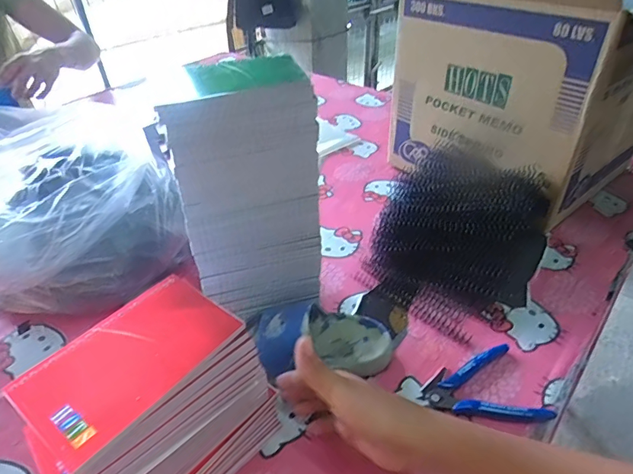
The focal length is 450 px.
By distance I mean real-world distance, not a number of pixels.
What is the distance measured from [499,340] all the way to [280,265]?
10.19 inches

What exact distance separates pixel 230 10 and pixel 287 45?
1.012 ft

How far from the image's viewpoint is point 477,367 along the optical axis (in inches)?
18.45

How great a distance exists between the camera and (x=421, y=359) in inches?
19.53

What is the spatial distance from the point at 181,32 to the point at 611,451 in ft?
7.21

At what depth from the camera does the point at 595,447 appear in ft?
4.21

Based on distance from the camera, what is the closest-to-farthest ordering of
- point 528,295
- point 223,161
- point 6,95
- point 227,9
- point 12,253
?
point 223,161
point 12,253
point 528,295
point 6,95
point 227,9

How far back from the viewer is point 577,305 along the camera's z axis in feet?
1.79

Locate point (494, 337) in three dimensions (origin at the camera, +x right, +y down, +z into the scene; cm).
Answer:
(20.1, 11.3, 51.0)

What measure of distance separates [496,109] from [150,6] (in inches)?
67.13

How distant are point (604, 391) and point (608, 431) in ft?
0.41

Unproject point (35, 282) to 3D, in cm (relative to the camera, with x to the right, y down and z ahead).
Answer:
(-30.3, 4.9, 48.9)

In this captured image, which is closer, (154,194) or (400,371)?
(400,371)

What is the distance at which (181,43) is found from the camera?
1999 mm

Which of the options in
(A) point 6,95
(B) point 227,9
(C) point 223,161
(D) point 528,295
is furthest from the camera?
(B) point 227,9

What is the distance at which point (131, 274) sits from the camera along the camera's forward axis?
0.52 m

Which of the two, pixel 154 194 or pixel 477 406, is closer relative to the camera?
pixel 477 406

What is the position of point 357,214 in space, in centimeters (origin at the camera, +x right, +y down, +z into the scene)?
(6.5, -3.5, 71.4)

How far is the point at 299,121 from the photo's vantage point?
40.6 cm

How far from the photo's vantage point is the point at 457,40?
2.027 ft

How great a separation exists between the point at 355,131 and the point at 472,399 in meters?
0.67

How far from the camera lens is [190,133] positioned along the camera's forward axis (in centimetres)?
38.0

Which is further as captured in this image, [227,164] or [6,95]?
[6,95]
